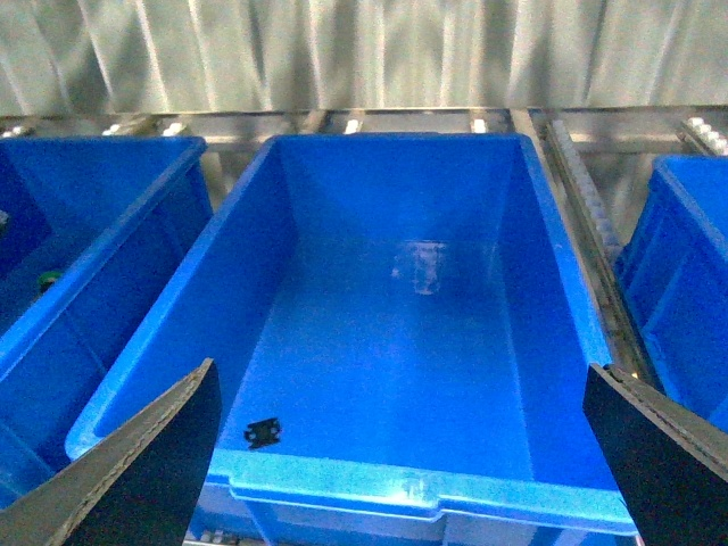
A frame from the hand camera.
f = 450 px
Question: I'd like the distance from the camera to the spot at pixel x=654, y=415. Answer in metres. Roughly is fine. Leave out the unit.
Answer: 0.08

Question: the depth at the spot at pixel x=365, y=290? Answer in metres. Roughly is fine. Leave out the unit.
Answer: 0.64

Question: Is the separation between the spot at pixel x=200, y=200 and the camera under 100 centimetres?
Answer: yep

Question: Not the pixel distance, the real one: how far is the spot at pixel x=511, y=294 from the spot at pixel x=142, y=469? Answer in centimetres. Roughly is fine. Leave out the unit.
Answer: 56

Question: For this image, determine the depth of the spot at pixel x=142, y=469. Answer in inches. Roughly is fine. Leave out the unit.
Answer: 3

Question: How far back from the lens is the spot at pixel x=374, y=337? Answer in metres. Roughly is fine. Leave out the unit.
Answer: 0.57

